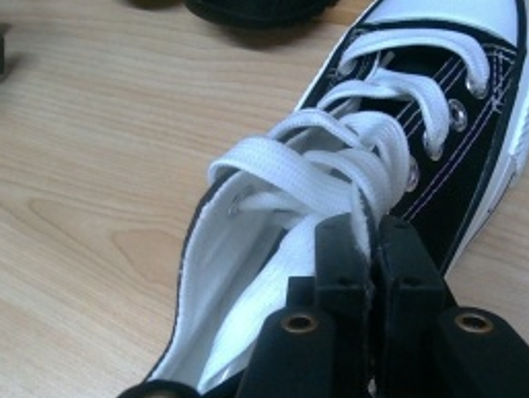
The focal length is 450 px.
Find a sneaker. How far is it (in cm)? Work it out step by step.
Position in the image: (252, 7)
Opposite edges: (188, 7), (328, 7)
Size in pixels = 328 - 188 = 140 px
Actual size ≈ 7.2 cm
Distance from the camera = focal length * actual size / size in pixels = 450 * 7.2 / 140 = 23.1 cm
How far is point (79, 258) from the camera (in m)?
0.21
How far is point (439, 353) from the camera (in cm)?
7.0
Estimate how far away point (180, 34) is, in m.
0.26
